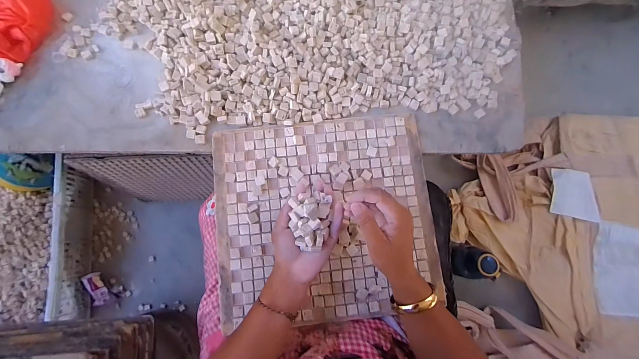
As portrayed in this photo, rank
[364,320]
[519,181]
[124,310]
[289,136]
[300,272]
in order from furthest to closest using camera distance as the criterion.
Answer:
1. [519,181]
2. [124,310]
3. [289,136]
4. [364,320]
5. [300,272]

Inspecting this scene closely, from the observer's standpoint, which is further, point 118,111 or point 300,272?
point 118,111

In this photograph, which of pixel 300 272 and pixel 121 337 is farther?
pixel 121 337

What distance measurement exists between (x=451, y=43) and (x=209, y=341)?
2.137 feet

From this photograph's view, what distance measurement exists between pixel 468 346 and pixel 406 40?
0.489 m

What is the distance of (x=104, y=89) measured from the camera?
20.90 inches

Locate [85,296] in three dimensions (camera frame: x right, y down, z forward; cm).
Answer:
(-70.5, 35.4, 87.1)

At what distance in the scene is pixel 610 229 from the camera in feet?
3.186

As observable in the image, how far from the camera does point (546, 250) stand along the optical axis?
0.930 m

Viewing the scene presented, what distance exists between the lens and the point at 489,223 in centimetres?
89.7

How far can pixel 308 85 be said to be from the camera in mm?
492

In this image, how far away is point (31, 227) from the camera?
80.6 centimetres

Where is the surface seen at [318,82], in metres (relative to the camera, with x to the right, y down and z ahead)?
(-0.002, -0.166, 0.491)

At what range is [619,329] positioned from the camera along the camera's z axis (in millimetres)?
847

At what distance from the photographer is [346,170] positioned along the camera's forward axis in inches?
18.77

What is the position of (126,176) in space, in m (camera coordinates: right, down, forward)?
(-0.511, -0.008, 0.765)

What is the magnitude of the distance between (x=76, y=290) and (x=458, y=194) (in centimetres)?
120.0

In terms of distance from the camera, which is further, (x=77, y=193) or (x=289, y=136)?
(x=77, y=193)

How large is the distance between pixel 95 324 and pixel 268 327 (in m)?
0.389

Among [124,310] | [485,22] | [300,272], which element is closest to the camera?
[300,272]

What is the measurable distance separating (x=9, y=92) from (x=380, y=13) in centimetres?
68.1

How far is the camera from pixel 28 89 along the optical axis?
0.522 meters

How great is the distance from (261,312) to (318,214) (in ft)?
0.470
